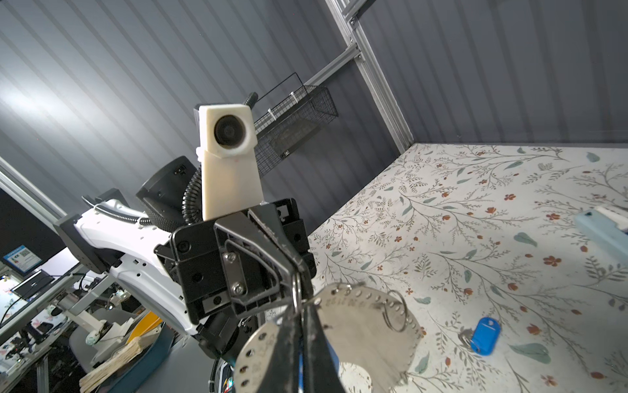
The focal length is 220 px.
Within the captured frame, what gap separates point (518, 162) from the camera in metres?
0.457

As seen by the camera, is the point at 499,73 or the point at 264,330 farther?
the point at 499,73

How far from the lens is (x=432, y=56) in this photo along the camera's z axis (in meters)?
0.574

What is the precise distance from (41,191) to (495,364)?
1.025 meters

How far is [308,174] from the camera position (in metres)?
0.795

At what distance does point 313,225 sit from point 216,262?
68.5 centimetres

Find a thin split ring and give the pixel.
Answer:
(394, 311)

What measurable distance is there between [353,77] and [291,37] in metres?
0.239

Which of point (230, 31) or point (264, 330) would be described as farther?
point (230, 31)

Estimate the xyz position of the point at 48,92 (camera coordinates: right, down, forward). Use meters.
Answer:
(-0.663, -0.243, 0.572)

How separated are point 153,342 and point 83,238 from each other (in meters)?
0.531

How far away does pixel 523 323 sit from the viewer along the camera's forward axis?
274 mm

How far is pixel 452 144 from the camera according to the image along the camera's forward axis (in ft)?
2.264

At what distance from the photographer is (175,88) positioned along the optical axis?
64.4cm

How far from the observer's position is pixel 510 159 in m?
0.478

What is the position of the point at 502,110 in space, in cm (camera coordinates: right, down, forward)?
(46.7, -17.7, 51.1)

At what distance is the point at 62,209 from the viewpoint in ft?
2.046

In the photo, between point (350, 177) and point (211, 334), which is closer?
point (211, 334)
